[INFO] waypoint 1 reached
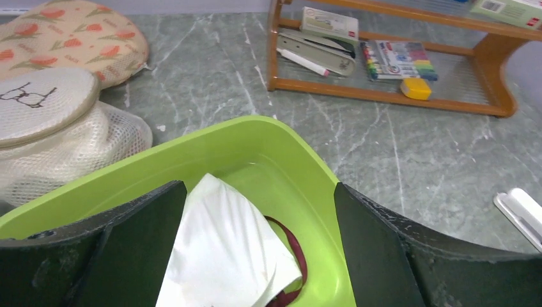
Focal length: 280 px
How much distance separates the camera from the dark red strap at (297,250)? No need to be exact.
About 35 cm.
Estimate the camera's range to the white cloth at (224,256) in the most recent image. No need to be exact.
About 29 cm.
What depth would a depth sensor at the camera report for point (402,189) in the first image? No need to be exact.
About 44 cm.
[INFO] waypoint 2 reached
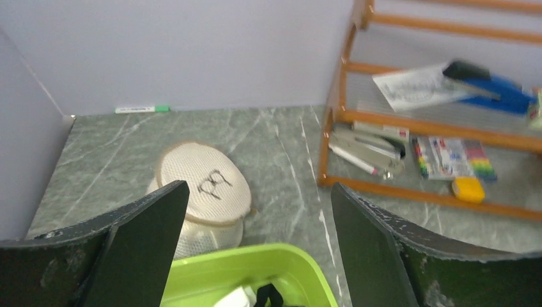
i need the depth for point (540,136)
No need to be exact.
About 43 cm.
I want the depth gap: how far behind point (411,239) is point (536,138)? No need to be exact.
About 35 cm.
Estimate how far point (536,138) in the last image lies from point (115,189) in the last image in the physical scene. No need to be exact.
About 72 cm.
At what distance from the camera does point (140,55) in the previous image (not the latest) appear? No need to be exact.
About 44 cm.
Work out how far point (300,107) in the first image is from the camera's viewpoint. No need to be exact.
About 48 cm.
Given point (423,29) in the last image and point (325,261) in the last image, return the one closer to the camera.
Point (423,29) in the last image.
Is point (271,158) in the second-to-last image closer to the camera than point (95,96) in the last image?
Yes.
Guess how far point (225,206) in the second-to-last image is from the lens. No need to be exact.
About 33 cm.
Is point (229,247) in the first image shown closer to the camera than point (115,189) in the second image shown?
Yes.
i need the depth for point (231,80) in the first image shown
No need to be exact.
About 48 cm.
